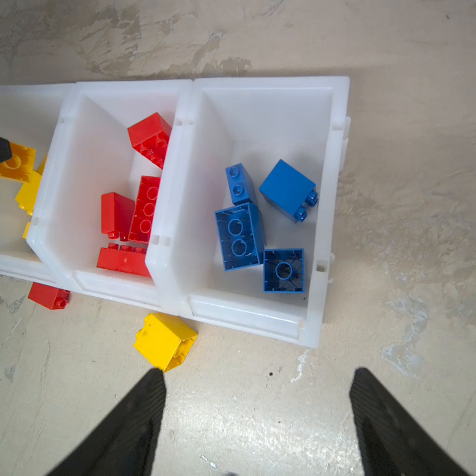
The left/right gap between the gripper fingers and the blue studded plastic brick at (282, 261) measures 2 centimetres right.
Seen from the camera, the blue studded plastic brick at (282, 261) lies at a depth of 21 centimetres.
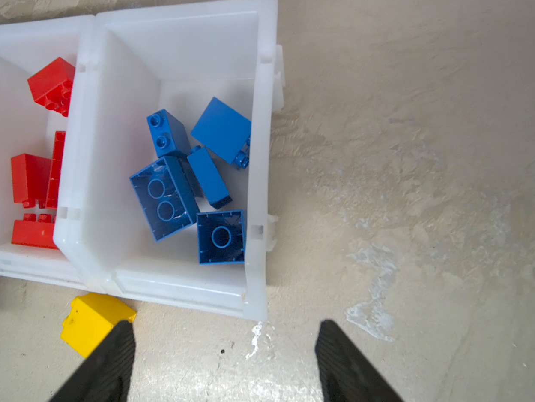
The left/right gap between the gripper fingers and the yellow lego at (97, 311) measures 10 centimetres left.
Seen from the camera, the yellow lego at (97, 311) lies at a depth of 22 centimetres.
